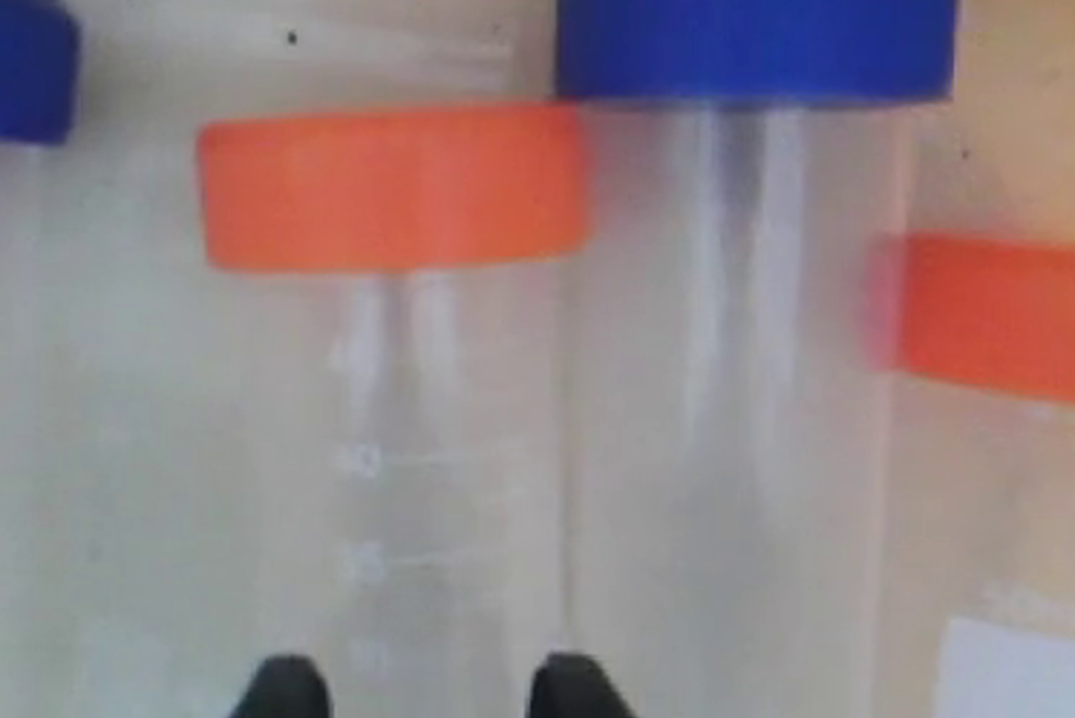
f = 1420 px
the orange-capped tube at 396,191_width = 0.5 in
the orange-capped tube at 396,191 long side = 1.4 in
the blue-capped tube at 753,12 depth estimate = 4.4 in
